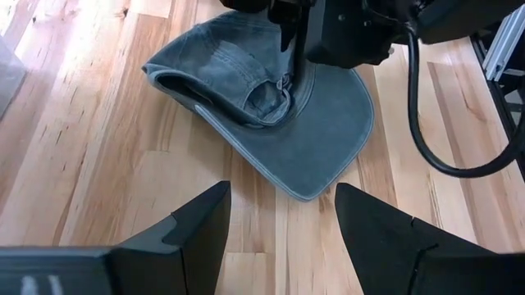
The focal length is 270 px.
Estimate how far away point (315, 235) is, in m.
0.248
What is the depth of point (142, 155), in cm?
24.5
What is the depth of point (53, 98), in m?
0.248
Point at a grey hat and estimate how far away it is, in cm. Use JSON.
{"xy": [296, 126], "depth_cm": 27.6}
